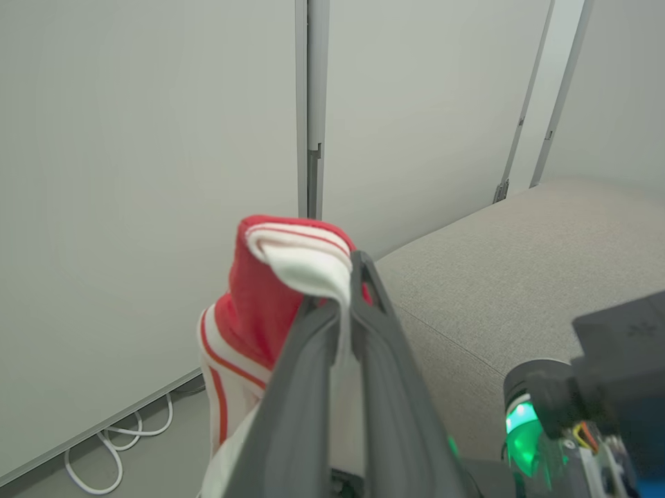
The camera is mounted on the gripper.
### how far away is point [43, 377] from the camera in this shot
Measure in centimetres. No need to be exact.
53 centimetres.

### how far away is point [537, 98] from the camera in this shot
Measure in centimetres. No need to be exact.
123 centimetres.

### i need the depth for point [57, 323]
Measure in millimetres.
511 millimetres.

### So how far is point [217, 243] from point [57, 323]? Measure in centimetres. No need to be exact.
26 centimetres.

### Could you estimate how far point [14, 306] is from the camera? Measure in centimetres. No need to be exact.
47 centimetres.

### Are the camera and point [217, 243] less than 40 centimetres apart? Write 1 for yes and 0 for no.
0

